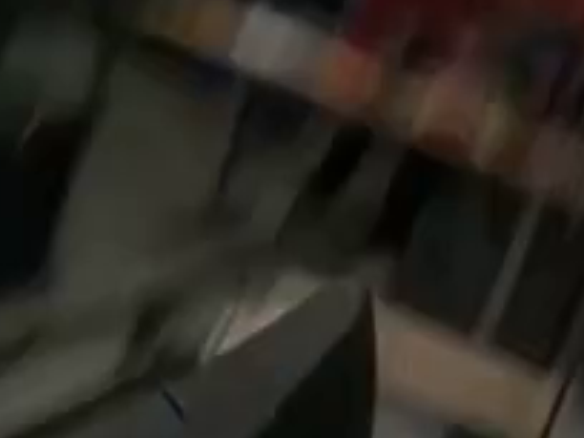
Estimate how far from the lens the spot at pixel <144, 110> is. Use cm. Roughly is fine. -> 395 centimetres.
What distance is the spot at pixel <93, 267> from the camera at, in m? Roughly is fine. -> 3.06 metres.
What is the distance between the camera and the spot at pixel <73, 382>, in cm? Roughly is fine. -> 241 centimetres.
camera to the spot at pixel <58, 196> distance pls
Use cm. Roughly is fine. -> 282 centimetres.
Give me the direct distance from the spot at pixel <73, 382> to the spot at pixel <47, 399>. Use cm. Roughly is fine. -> 10 centimetres.
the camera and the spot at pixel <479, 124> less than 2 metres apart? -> No.
